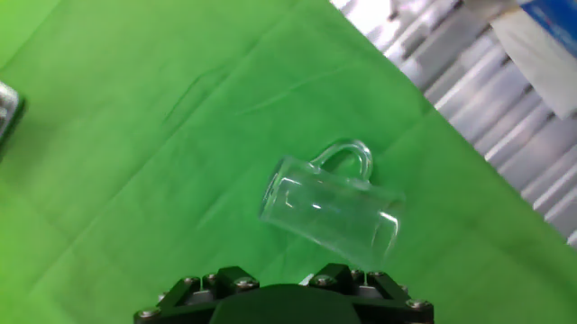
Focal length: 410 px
the cup width (real) = 151 mm
the cup depth from viewpoint = 456 mm
